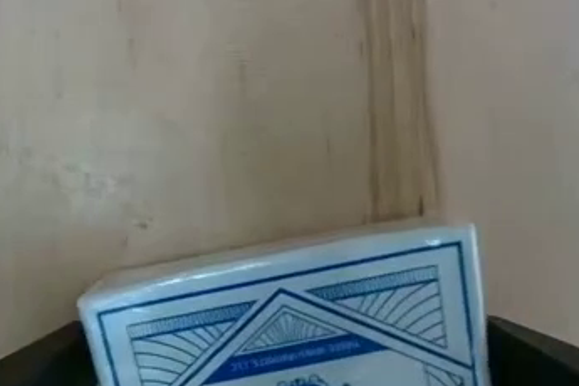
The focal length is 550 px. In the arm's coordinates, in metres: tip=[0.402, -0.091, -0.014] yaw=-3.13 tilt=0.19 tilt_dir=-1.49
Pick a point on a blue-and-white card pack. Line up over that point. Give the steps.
Blue-and-white card pack: pixel (289, 354)
Going straight down, the gripper lands at: (296, 350)
Offset right in the picture ~ -0.003 m
Offset up in the picture ~ 0.008 m
Picture right, in the arm's axes = (cos(yaw), sin(yaw)) = (cos(-3.13), sin(-3.13)) = (-1.000, -0.012)
Picture up, in the arm's axes = (-sin(yaw), cos(yaw)) = (0.012, -1.000)
Move = offset right * picture right + offset up * picture up = -0.003 * (-1.000, -0.012) + 0.008 * (0.012, -1.000) = (0.003, -0.008) m
Target = tip + move = (0.402, -0.091) + (0.003, -0.008) = (0.405, -0.099) m
Distance to move = sqrt(0.003**2 + (-0.008)**2) = 0.009 m
Lined up already (within 0.02 m)? 0.009 < 0.02, so yes
